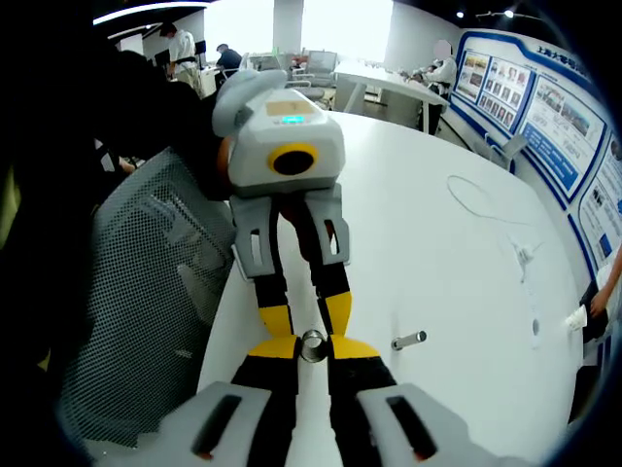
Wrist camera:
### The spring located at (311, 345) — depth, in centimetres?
It's roughly 11.2 centimetres from the lens.

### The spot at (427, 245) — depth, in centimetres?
It's roughly 30.4 centimetres from the lens.

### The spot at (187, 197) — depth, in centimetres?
It's roughly 21.6 centimetres from the lens.

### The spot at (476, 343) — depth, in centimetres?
It's roughly 20.5 centimetres from the lens.

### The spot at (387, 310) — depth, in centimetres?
It's roughly 24.0 centimetres from the lens.

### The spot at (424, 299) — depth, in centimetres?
It's roughly 24.9 centimetres from the lens.

